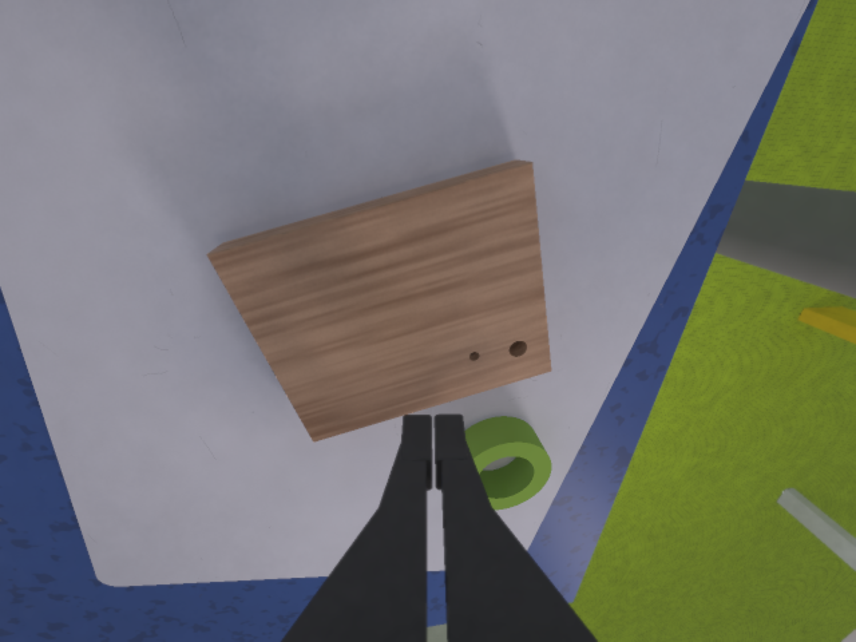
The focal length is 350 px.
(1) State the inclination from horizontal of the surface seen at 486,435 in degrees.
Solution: 90 degrees.
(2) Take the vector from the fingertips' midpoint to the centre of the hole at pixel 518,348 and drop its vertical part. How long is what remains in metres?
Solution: 0.045 meters.
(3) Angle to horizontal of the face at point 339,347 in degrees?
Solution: 0 degrees.
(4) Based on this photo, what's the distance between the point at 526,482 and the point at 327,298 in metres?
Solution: 0.149 meters.
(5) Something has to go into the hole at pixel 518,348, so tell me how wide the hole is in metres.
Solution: 0.008 meters.
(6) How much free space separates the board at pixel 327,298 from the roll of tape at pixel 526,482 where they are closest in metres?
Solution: 0.033 meters.
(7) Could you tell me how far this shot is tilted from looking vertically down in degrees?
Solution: 28 degrees.
